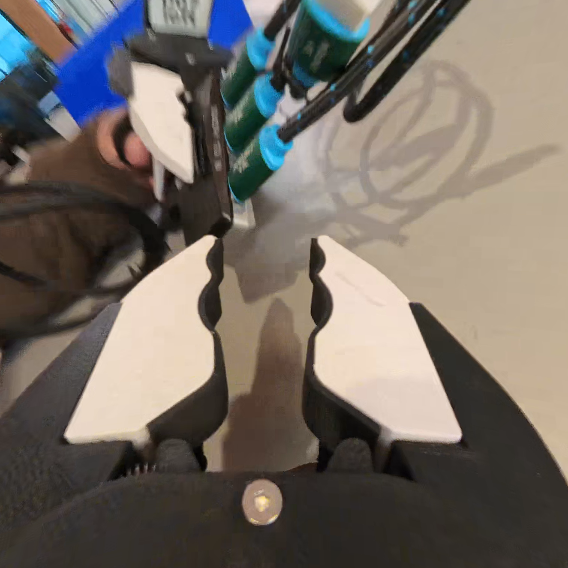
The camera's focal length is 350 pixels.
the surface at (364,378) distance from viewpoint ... 7.5 centimetres
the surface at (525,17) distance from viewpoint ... 22.7 centimetres
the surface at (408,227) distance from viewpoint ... 19.2 centimetres
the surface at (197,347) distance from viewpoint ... 8.0 centimetres
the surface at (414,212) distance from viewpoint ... 19.5 centimetres
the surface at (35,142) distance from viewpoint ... 342.4 centimetres
